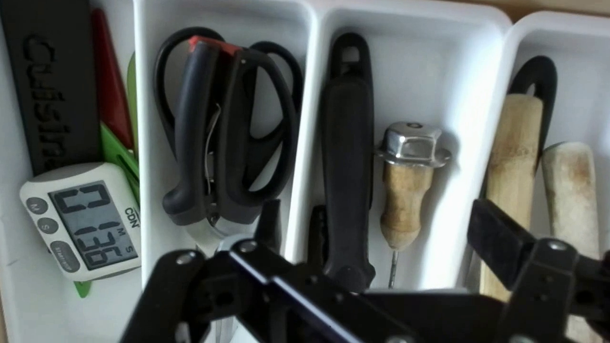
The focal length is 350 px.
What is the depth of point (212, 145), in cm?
20.1
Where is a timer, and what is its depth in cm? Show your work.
Pixel: (77, 198)
Edges: (65, 167), (107, 276)
Size in pixels = sqrt((107 - 65)**2 + (276 - 167)**2) = 117 px
Physical size ~ 8.2 cm
Depth = focal length * physical size / size in pixels = 350 * 8.2 / 117 = 24.5 cm
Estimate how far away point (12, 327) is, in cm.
23.9
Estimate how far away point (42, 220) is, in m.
0.223
